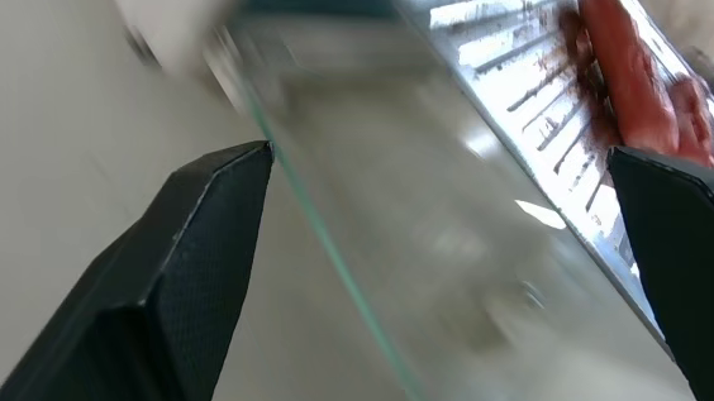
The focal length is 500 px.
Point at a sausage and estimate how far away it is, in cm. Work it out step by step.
Pixel: (639, 100)
Edge pixels: (605, 80), (652, 65)
Size in the image = √((652 − 605)² + (80 − 65)²) = 49 px
Physical size ≈ 2.1 cm
Distance from the camera = focal length × physical size / size in the image = 500 × 2.1 / 49 = 21.4 cm
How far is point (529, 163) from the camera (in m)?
0.141
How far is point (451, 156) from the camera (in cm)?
27.3
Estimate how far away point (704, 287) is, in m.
0.071
